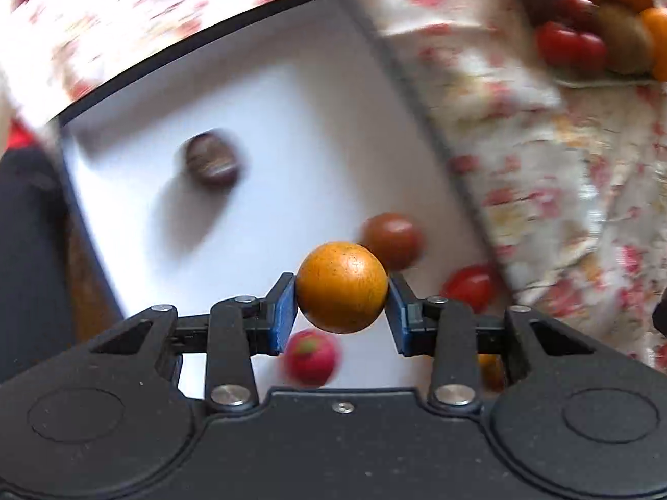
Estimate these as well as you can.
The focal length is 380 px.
### Does the dark brown round fruit located at column 213, row 166 have a width larger than 6 centimeters? Answer yes or no.
No

### I want to know how far the smooth round orange fruit located at column 342, row 294 is from the camera. (in centimeters) Roughly is fine. Number only.
13

### What is the distance between the camera and the dark brown round fruit located at column 213, row 166? (in centimeters) Roughly is fine. Number only.
21

